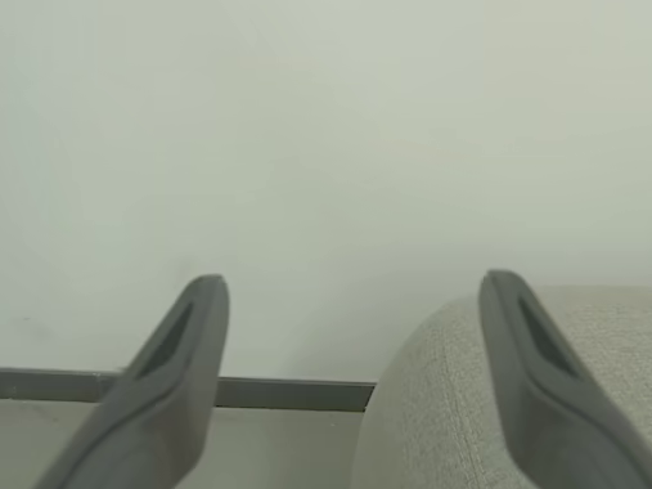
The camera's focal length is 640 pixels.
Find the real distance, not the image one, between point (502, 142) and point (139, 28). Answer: ~354 millimeters
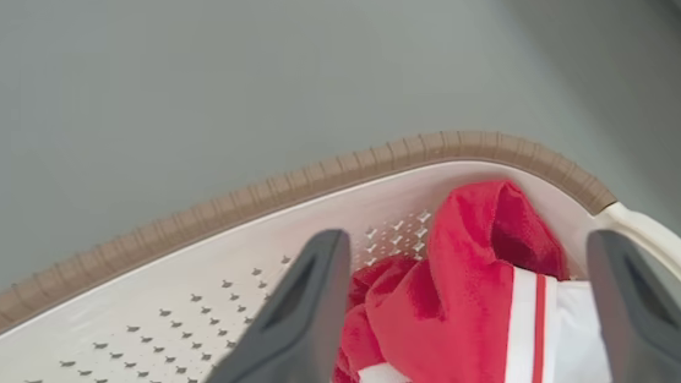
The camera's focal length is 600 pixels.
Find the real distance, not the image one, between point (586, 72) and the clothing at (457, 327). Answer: ~313 millimeters
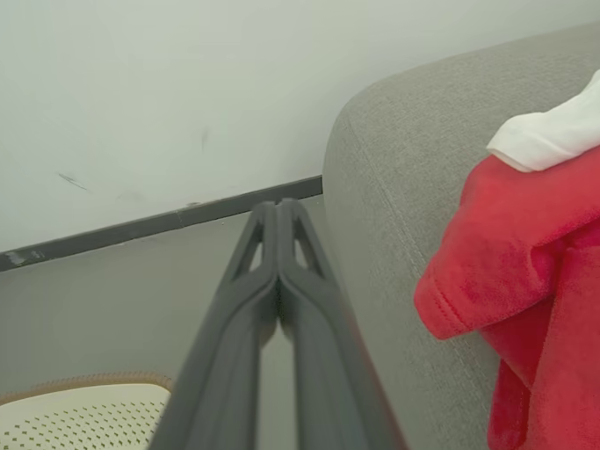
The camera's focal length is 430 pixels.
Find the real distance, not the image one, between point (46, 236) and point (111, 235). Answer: ~139 millimeters
